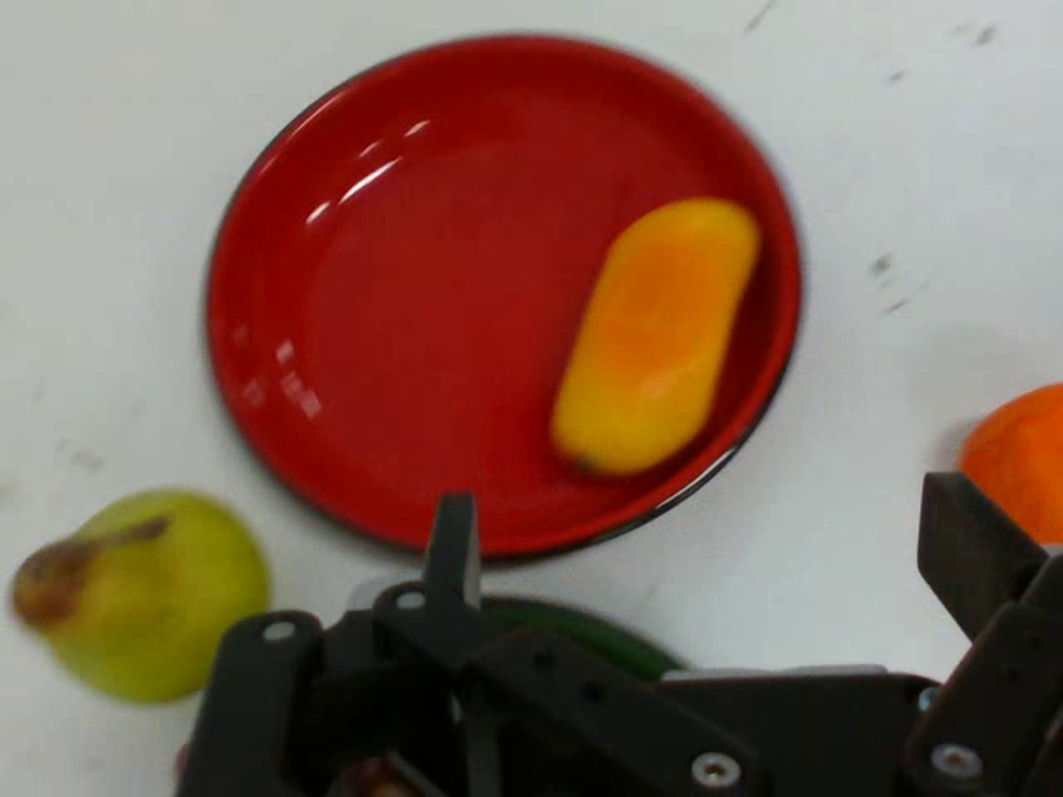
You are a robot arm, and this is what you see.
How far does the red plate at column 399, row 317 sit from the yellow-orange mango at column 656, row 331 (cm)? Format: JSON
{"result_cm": 12.4}

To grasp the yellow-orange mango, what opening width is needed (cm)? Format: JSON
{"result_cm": 5.4}

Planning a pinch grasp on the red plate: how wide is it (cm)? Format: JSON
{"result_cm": 23.4}

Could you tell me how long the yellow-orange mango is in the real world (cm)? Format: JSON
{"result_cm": 11.6}

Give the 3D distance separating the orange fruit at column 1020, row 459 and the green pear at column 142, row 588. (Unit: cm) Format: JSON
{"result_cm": 30.4}

